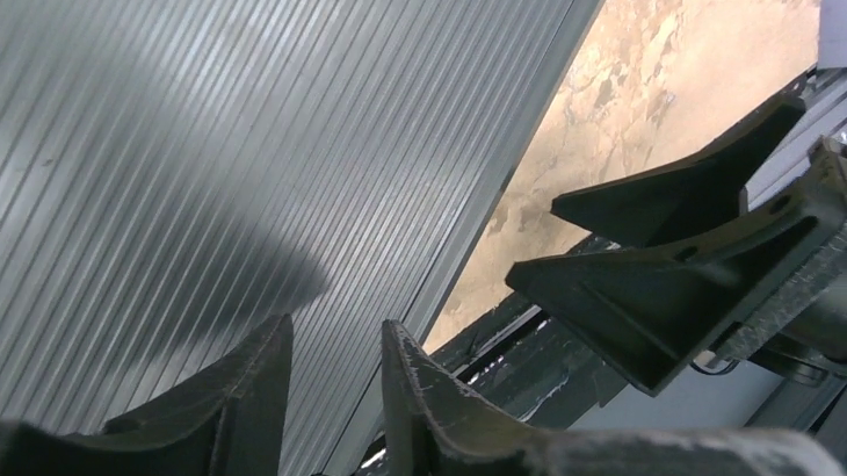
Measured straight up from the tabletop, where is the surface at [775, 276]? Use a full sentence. The surface at [775, 276] is 73 mm above the tabletop.
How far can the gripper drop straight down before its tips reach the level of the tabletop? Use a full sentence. The tool tip's height over the tabletop is 27 mm.
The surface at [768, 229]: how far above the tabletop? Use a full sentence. Relative to the tabletop, the height of the surface at [768, 229] is 70 mm.
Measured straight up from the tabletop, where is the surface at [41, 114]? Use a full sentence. Measured up from the tabletop, the surface at [41, 114] is at 0 mm.
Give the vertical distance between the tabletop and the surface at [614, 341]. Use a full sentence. Relative to the tabletop, the height of the surface at [614, 341] is 24 mm.
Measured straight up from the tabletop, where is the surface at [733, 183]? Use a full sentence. Measured up from the tabletop, the surface at [733, 183] is at 16 mm.
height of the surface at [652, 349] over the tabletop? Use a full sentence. Relative to the tabletop, the height of the surface at [652, 349] is 37 mm.
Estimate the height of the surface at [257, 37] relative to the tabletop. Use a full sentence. Measured up from the tabletop, the surface at [257, 37] is at 0 mm.
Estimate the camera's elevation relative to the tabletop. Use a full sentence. The camera is 151 mm above the tabletop.
